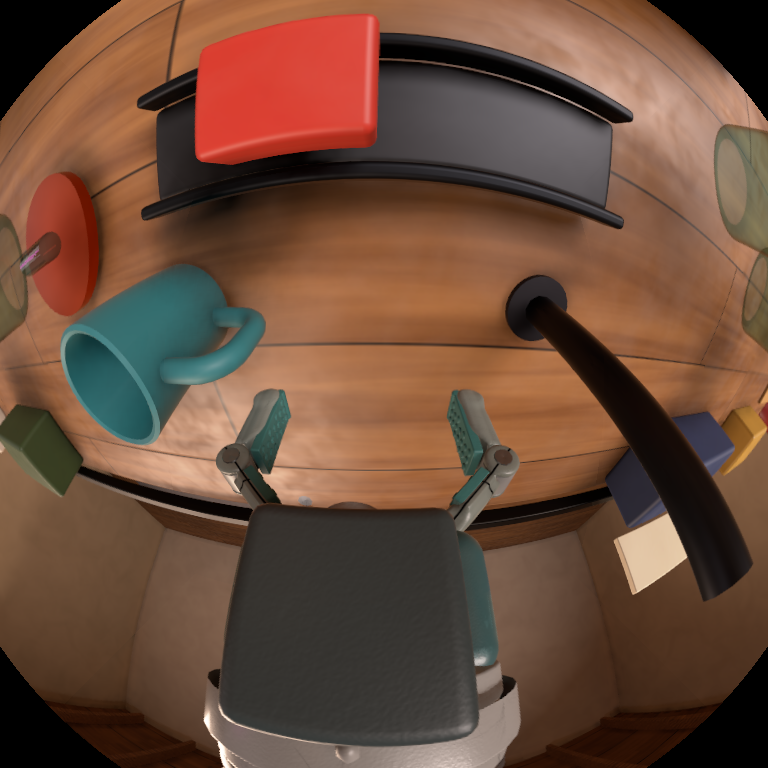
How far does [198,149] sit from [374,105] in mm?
57

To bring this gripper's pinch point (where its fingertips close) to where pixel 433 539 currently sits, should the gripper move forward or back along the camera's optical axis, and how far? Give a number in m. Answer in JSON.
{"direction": "back", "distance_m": 0.086}

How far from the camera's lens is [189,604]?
2223 millimetres

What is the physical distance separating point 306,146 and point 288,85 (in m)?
0.024

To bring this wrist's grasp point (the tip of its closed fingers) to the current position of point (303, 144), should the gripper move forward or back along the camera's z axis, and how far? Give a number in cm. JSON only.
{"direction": "back", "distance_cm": 5.6}

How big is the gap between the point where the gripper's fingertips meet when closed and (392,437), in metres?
0.107

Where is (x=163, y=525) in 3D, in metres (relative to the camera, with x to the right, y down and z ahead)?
(-3.398, 2.180, 2.982)

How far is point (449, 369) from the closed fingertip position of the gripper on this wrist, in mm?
81

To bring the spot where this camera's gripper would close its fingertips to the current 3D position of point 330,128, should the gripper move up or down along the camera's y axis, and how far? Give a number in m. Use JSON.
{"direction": "up", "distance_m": 0.081}

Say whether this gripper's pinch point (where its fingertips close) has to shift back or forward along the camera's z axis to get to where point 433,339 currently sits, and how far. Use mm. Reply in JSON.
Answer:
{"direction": "forward", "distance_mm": 47}

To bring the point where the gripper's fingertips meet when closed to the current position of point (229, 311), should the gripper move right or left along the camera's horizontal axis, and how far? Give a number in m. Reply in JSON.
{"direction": "left", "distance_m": 0.073}

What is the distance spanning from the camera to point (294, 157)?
3.64 inches

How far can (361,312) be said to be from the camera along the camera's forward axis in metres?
0.156

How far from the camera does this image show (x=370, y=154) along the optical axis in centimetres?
9.4

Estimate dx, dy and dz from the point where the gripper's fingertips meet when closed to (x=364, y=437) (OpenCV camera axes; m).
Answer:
(-0.009, 0.035, 0.100)

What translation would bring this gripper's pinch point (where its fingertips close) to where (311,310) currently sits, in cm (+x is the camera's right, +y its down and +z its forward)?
(-3.5, -5.0, 3.4)

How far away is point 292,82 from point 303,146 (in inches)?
0.97

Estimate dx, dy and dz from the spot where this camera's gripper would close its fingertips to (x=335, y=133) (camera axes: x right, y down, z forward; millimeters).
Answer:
(-7, -80, -62)

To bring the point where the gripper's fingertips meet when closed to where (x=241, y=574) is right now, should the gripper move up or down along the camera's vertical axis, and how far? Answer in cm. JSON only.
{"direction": "down", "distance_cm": 1.8}

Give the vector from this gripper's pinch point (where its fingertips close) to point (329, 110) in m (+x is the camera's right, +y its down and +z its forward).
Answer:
(-0.009, -0.085, -0.068)
